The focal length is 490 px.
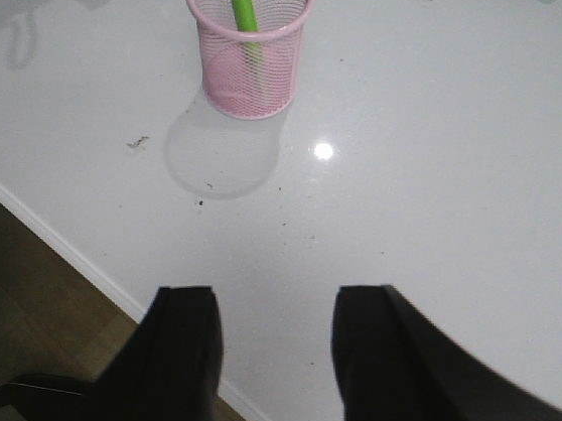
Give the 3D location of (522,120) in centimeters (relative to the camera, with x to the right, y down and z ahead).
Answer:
(20.4, -7.7, 42.7)

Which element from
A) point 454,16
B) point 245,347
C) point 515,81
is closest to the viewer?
point 245,347

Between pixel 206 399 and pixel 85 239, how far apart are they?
0.293m

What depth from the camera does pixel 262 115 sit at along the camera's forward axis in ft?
1.336

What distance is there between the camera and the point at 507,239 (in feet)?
1.244

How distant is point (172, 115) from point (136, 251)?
0.121 m

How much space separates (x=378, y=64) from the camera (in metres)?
0.445

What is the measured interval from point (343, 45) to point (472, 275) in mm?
229

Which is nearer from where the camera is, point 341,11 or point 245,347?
point 245,347

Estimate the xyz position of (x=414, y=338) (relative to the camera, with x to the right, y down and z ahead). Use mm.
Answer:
(24, 23, 93)

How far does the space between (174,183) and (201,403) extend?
307 millimetres

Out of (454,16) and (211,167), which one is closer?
(211,167)

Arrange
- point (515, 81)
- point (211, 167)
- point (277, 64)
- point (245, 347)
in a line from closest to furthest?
point (245, 347) → point (277, 64) → point (211, 167) → point (515, 81)

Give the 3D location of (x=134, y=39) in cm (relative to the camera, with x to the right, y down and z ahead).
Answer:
(-13.2, -15.4, 44.0)

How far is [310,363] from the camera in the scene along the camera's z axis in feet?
1.087

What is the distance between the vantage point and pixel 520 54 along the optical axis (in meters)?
0.460

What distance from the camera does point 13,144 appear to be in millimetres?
386

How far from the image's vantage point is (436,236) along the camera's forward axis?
0.376m

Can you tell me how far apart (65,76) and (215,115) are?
0.134 metres

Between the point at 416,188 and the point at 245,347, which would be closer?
the point at 245,347

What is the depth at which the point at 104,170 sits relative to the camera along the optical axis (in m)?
0.382

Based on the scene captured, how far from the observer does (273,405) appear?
12.56 inches

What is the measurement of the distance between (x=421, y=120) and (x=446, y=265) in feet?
0.419
